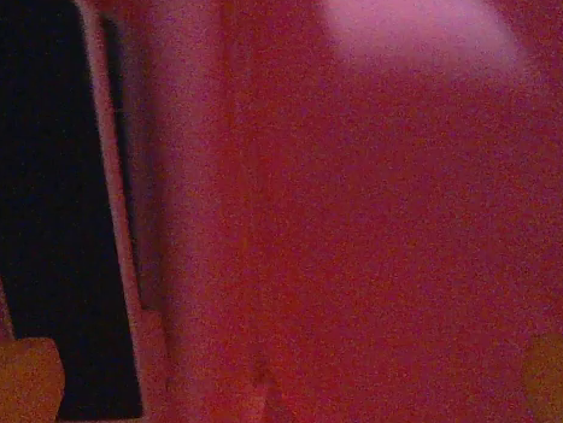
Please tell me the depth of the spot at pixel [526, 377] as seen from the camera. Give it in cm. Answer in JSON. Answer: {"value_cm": 9.7}
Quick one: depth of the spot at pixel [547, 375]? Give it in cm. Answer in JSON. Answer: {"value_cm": 8.9}
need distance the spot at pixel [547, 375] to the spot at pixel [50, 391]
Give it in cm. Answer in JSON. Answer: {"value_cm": 9.5}
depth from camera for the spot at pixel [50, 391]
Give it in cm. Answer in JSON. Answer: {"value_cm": 9.3}
